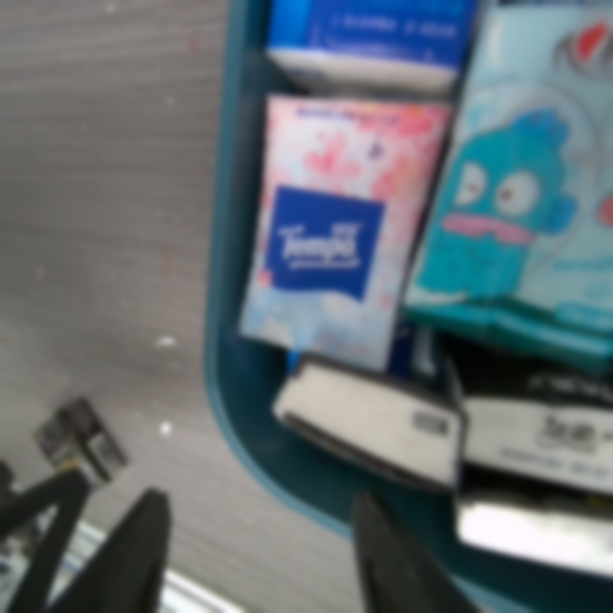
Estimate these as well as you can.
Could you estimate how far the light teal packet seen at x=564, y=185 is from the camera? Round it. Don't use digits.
three inches
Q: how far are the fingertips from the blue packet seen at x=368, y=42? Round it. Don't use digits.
five inches
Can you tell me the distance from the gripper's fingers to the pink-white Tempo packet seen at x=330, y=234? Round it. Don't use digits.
three inches
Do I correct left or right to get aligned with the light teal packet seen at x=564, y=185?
right
